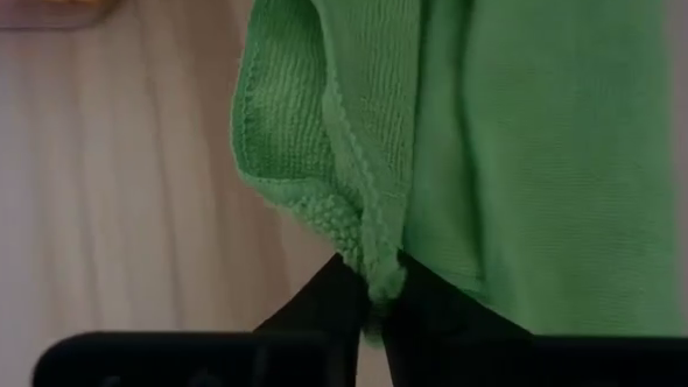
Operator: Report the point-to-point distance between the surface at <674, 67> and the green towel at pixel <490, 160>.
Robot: Best guess: 3.7 inches.
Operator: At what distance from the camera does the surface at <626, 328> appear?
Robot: I'd say 5.7 inches.
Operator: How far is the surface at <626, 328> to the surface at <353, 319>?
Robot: My estimate is 5.5 inches.
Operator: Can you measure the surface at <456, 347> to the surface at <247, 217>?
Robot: Looks like 5.0 inches.
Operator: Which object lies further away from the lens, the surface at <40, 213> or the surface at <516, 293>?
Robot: My answer is the surface at <40, 213>.
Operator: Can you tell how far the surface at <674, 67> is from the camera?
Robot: 6.4 inches, roughly.
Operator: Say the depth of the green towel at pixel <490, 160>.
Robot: 6.0 inches or so.
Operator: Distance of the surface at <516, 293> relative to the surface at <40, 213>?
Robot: approx 8.4 inches
